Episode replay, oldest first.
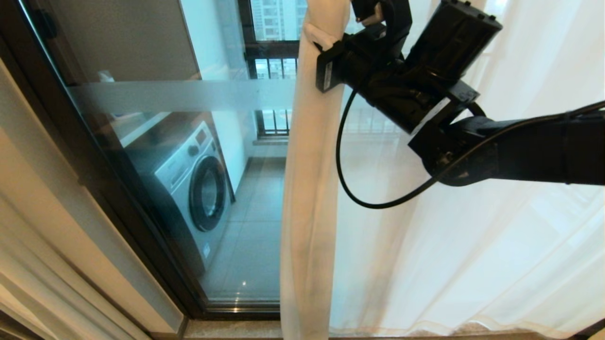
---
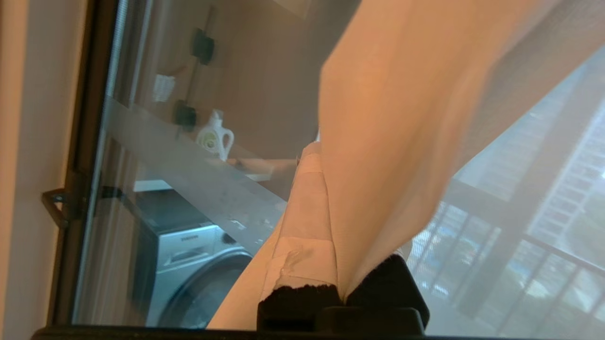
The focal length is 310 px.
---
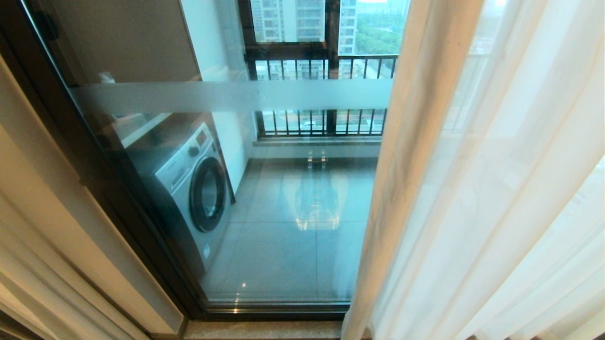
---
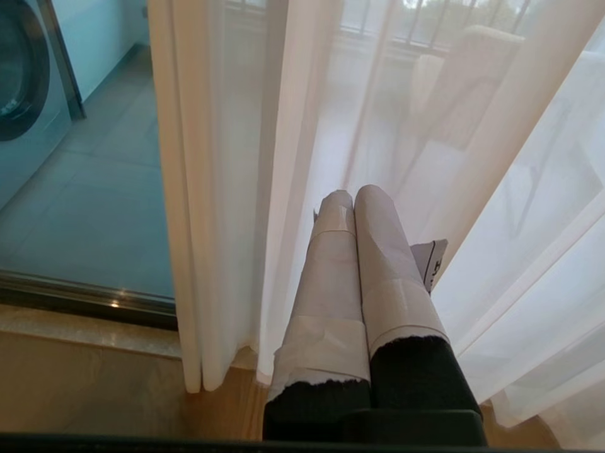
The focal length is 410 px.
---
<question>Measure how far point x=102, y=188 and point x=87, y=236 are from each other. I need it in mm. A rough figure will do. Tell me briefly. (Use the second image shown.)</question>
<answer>122 mm</answer>
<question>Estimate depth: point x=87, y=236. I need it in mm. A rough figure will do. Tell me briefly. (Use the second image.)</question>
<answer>679 mm from the camera.</answer>
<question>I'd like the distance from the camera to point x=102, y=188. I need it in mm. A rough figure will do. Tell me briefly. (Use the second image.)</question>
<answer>Close to 656 mm.</answer>
